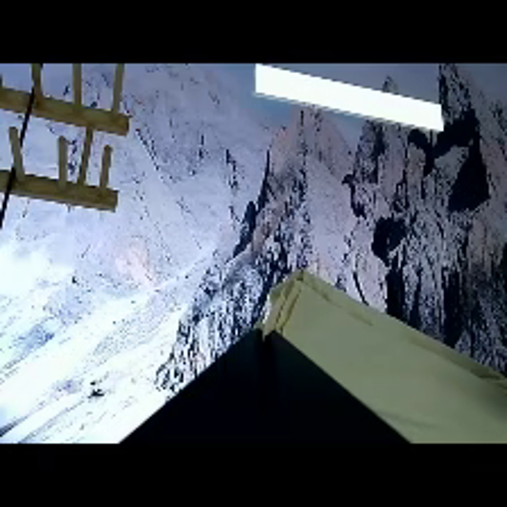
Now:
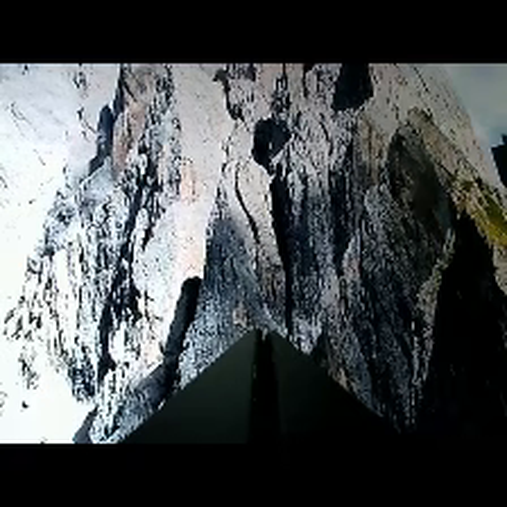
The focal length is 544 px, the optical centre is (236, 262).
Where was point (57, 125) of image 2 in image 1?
[213, 217]
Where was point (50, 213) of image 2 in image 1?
[200, 287]
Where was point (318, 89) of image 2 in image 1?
[435, 191]
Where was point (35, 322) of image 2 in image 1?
[178, 377]
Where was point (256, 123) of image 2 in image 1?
[377, 221]
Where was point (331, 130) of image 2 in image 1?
[446, 228]
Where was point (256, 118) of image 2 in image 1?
[377, 217]
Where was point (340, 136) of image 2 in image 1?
[455, 235]
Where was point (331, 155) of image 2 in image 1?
[446, 251]
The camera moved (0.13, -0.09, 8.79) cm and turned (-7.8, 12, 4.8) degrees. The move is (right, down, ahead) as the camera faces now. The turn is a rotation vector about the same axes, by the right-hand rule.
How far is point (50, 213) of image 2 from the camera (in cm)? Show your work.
Match in image 1: (200, 287)
Lens distortion: small
Corrected for the turn = (200, 287) rotated by (7.8, -12, -4.8) degrees = (81, 220)
Shift in x = 81 − 50 = 31 px
Pixels from centre = 81 − 236 = -155 px
Depth = (focal length × move right − pixels from centre × move ahead) ÷ shift = (544 × 0.13 − (-155) × 8.79) ÷ 31 = (70.72 − (-1362.45)) ÷ 31 = 1433.17 ÷ 31 = 46.2 cm
